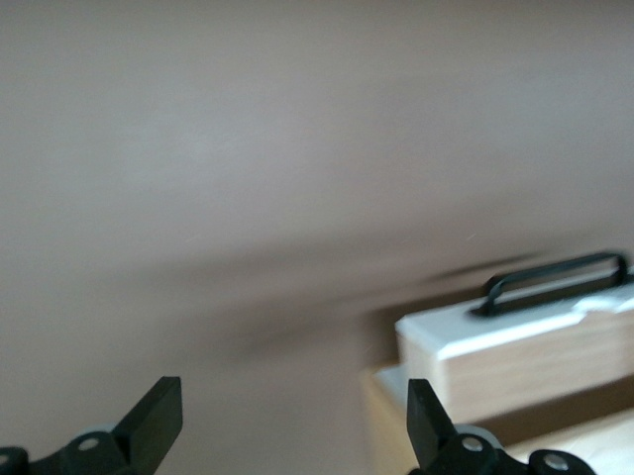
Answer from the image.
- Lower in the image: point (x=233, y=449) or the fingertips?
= point (x=233, y=449)
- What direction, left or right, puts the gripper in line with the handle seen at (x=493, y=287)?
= right
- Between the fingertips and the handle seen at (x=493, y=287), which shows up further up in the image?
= the handle seen at (x=493, y=287)
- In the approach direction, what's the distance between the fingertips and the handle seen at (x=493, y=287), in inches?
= 7.9
